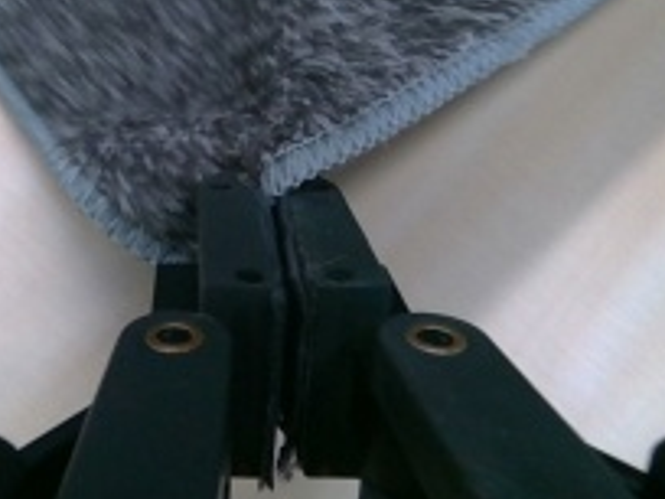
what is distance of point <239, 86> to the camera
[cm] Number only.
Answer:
14.5
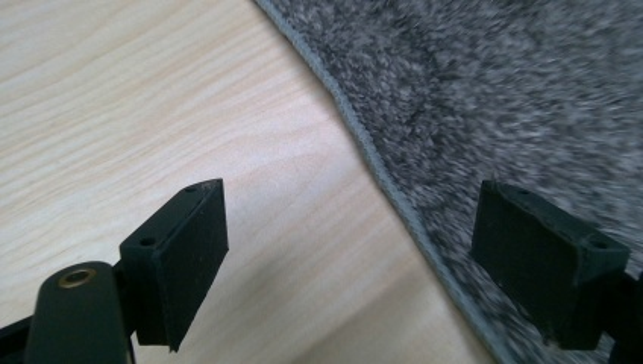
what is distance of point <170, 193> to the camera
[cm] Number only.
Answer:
13.1
